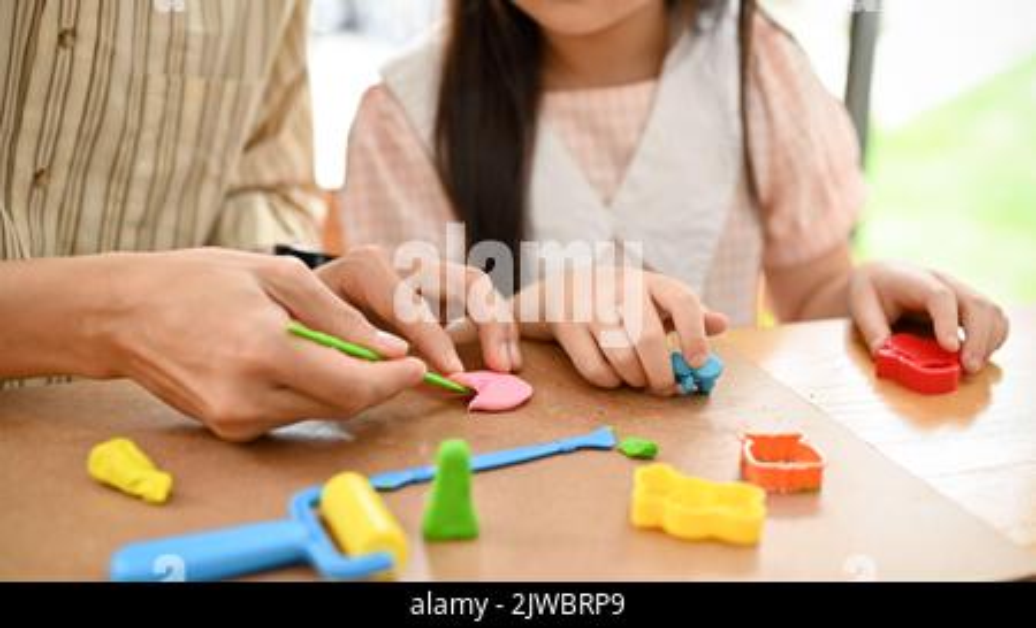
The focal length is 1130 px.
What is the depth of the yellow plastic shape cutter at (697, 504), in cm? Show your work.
Opposite edges: (631, 491), (764, 522)
Real size parallel to the image plane ≈ 6.9 cm
Apparent size = sqrt((764 - 631)^2 + (522 - 491)^2) = 137 px
Depth = focal length * real size / apparent size = 1130 * 6.9 / 137 = 56.9 cm
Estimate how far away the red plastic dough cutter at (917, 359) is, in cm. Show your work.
Opposite edges: (879, 348), (959, 383)
Real size parallel to the image plane ≈ 6.2 cm
Apparent size = sqrt((959 - 879)^2 + (383 - 348)^2) = 87 px
Depth = focal length * real size / apparent size = 1130 * 6.2 / 87 = 80.5 cm
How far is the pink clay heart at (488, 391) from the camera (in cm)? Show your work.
Opposite edges: (456, 381), (527, 382)
Real size parallel to the image plane ≈ 4.6 cm
Apparent size = sqrt((527 - 456)^2 + (382 - 381)^2) = 71 px
Depth = focal length * real size / apparent size = 1130 * 4.6 / 71 = 73.2 cm
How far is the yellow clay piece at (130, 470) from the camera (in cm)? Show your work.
Opposite edges: (89, 451), (173, 488)
Real size parallel to the image plane ≈ 4.8 cm
Apparent size = sqrt((173 - 89)^2 + (488 - 451)^2) = 92 px
Depth = focal length * real size / apparent size = 1130 * 4.8 / 92 = 59.0 cm
